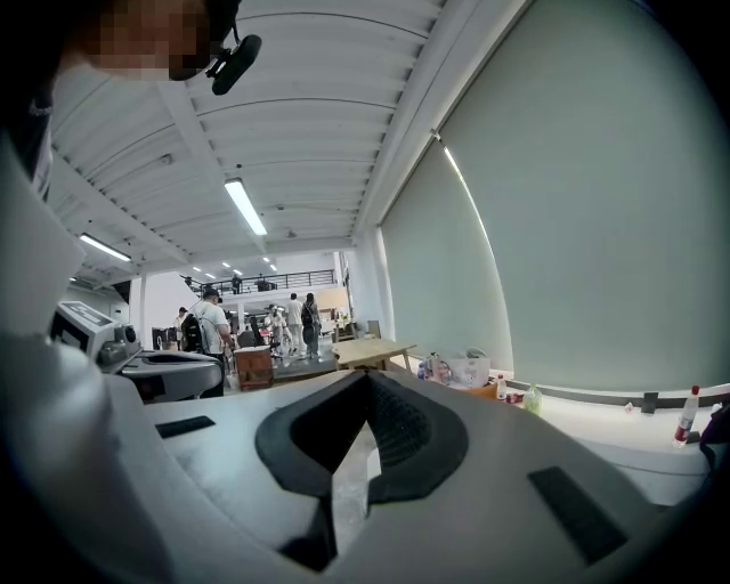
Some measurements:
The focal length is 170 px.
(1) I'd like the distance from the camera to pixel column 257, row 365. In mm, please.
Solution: 2677 mm.
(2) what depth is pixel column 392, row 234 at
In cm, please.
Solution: 233.0 cm.
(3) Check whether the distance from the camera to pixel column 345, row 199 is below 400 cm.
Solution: Yes.
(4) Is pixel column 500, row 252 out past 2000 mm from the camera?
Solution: No.
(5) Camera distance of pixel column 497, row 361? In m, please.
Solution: 1.021 m.
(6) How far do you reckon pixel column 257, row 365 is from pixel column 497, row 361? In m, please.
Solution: 3.461 m.
